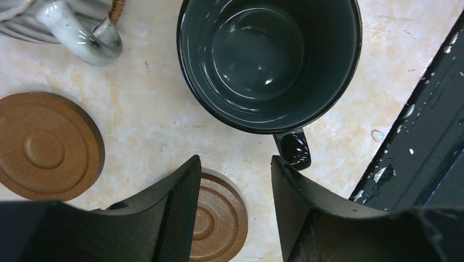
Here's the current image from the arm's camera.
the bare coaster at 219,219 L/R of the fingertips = left
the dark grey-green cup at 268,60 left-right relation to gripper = right
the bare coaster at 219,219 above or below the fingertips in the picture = below
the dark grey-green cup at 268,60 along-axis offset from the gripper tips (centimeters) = 8.6
